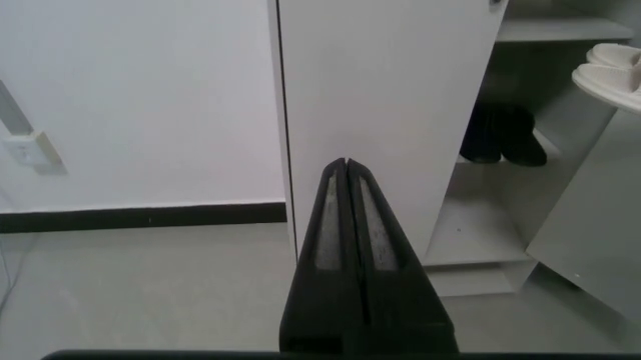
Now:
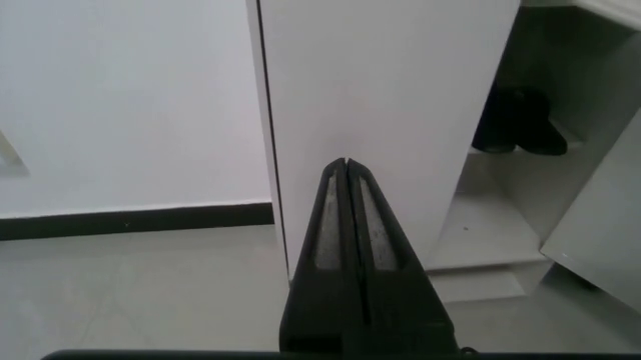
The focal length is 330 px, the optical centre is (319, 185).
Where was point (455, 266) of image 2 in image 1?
[447, 263]
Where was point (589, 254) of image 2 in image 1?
[566, 254]
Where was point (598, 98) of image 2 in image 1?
[574, 116]
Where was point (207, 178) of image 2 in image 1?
[225, 179]
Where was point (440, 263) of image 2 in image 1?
[434, 260]
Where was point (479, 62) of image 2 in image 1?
[463, 88]
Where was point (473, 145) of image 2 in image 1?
[462, 152]
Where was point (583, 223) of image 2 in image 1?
[561, 226]
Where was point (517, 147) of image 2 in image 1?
[502, 158]
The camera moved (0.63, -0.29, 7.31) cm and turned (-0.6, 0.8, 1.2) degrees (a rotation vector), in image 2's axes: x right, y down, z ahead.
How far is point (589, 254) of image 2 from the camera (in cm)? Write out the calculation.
Match in image 1: (566, 254)
Lens distortion: small
Corrected for the turn = (566, 254) rotated by (0.6, -0.8, -1.2) degrees = (560, 245)
Disparity in x = 560 − 589 = -29 px
Pixels from centre = 560 − 319 = 241 px
Depth = (focal length × move right − pixels from centre × move ahead) / disparity = (330 × 0.63 − 241 × 7.31) / (-29) = (207.9 − 1761.71) / (-29) = -1553.81 / (-29) = 53.6 cm
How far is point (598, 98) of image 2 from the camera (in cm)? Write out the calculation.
Match in image 1: (574, 116)
Lens distortion: small
Corrected for the turn = (574, 116) rotated by (0.6, -0.8, -1.2) degrees = (566, 108)
Disparity in x = 566 − 598 = -32 px
Pixels from centre = 566 − 319 = 247 px
Depth = (focal length × move right − pixels from centre × move ahead) / disparity = (330 × 0.63 − 247 × 7.31) / (-32) = (207.9 − 1805.57) / (-32) = -1597.67 / (-32) = 49.9 cm
